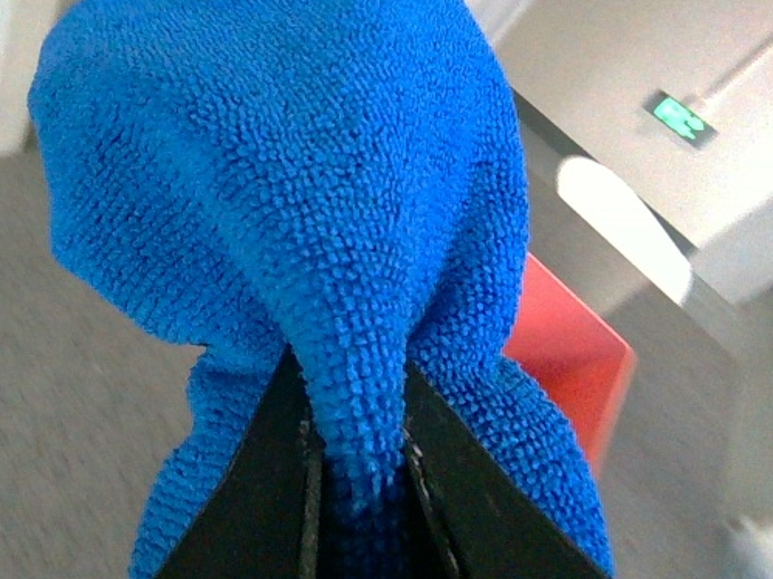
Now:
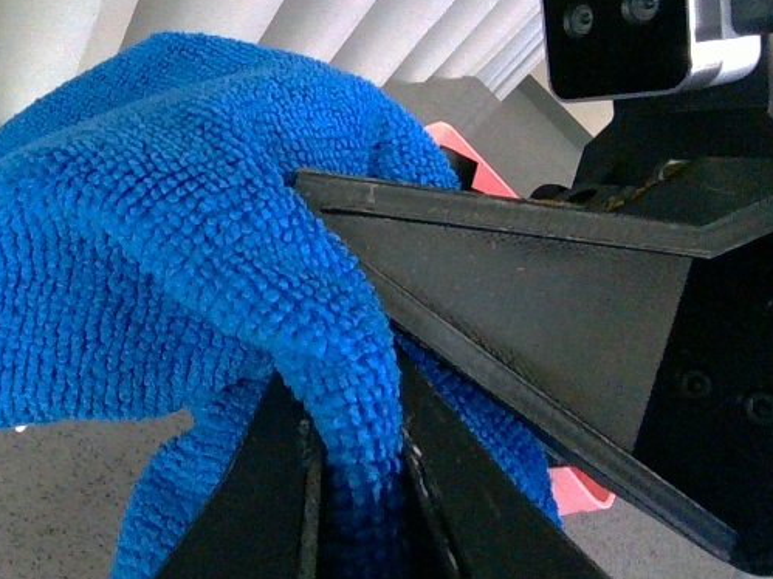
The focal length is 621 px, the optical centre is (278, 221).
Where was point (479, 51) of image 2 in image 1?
hidden
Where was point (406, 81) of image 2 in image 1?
hidden
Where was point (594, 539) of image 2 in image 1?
hidden
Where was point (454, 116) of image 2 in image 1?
hidden
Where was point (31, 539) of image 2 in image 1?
out of view
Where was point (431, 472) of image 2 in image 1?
on the gripper
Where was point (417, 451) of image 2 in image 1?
on the gripper
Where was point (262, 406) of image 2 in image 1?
on the gripper
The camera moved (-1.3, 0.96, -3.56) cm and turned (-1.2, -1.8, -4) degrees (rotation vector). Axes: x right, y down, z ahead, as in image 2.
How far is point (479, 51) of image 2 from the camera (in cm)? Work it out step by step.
Same point in image 1: hidden, so can't triangulate
Estimated depth ≈ 102.8 cm
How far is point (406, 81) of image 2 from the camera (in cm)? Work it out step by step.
Same point in image 1: hidden, so can't triangulate
Estimated depth ≈ 94.3 cm
